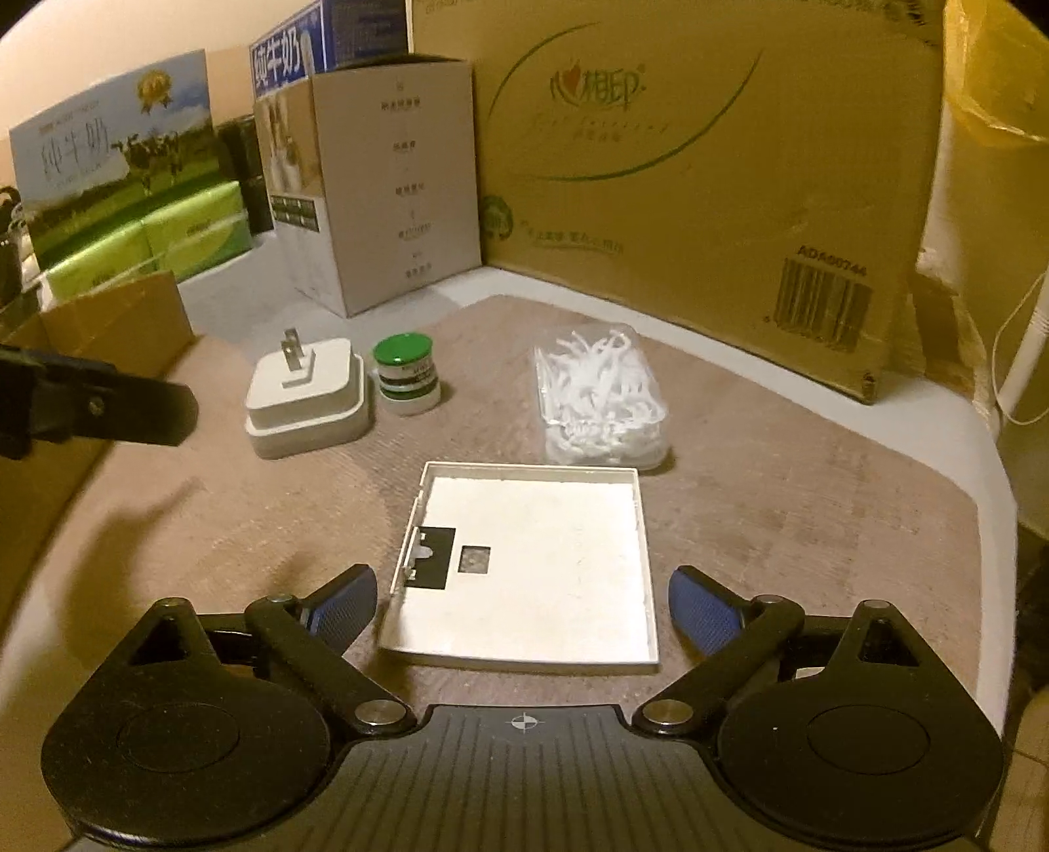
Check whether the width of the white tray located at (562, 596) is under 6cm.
No.
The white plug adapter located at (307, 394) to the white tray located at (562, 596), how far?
15cm.
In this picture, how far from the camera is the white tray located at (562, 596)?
16cm.
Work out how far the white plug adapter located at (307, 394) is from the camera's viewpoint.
21cm.
